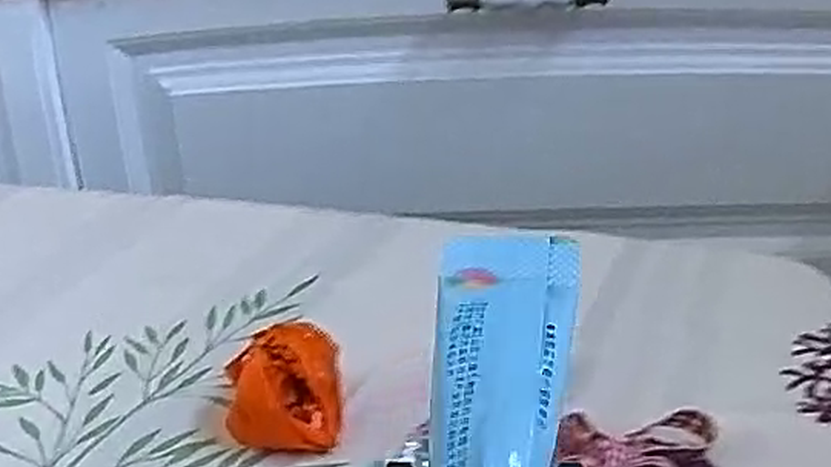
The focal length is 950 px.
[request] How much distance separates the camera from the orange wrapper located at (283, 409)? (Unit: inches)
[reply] 12 inches.
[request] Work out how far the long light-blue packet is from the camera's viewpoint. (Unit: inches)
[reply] 6 inches.
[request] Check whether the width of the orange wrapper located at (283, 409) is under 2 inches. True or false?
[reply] True.
